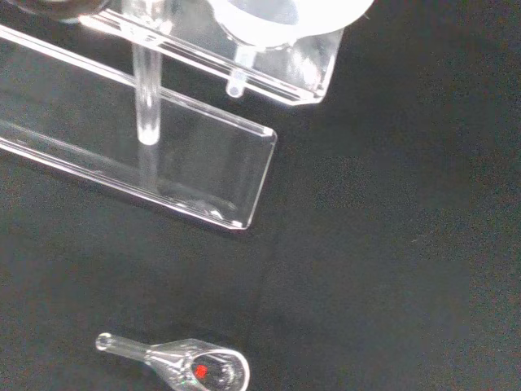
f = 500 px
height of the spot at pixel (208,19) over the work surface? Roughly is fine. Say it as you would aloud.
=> Nineteen centimetres
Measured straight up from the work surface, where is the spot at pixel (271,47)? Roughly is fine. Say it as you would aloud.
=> Nineteen centimetres
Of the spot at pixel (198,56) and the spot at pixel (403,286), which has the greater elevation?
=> The spot at pixel (198,56)
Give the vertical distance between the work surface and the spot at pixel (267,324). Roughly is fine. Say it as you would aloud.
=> Zero centimetres
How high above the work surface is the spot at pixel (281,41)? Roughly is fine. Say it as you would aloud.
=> Nineteen centimetres
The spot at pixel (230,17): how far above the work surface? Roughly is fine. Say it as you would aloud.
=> Twenty centimetres
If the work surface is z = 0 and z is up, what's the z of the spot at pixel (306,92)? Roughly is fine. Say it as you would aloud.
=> Nineteen centimetres
